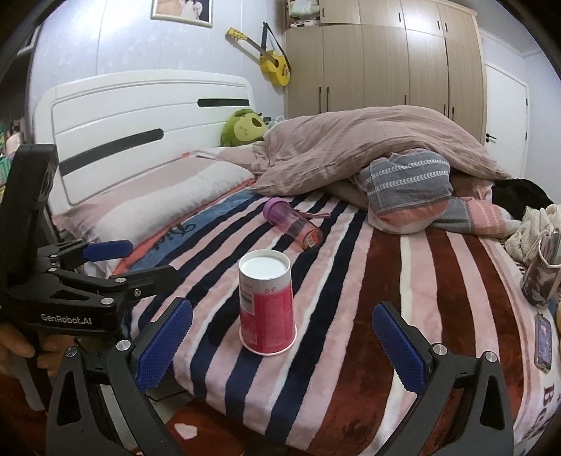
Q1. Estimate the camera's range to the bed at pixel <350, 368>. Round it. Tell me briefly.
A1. Somewhere near 0.23m.

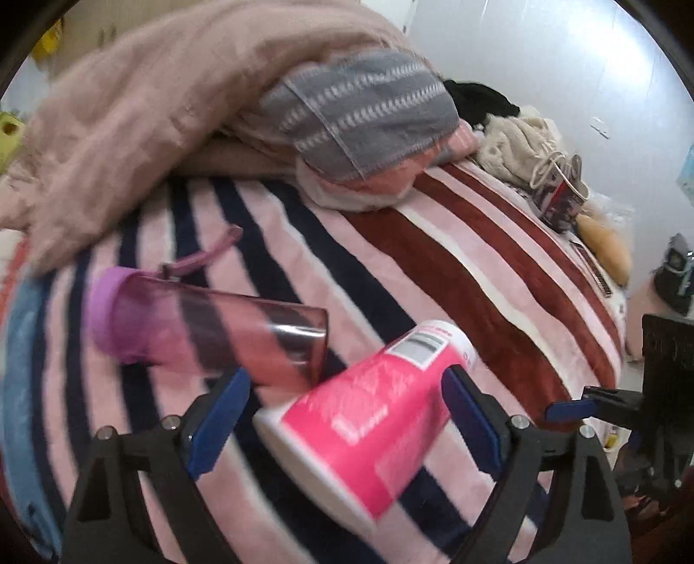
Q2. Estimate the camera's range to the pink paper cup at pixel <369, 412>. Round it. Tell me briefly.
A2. Somewhere near 0.10m.

